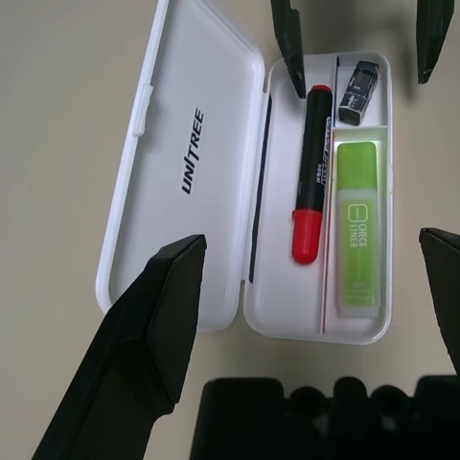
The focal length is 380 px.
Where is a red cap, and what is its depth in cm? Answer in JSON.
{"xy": [307, 219], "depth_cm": 23.4}
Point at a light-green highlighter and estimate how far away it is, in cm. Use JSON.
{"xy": [357, 289], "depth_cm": 22.5}
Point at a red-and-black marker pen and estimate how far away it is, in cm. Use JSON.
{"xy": [317, 129], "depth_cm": 25.3}
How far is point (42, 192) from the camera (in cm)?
30.0
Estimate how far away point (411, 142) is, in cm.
25.9
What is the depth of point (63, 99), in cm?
32.7
